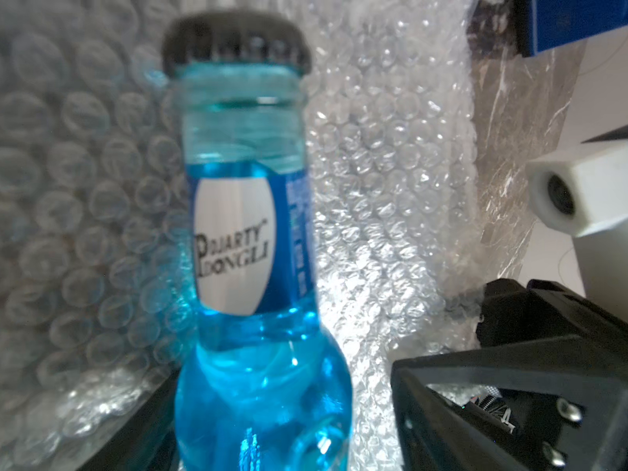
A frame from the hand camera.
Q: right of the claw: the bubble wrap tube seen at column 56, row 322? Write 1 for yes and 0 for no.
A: 0
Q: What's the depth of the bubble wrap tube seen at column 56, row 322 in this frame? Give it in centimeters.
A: 6.9
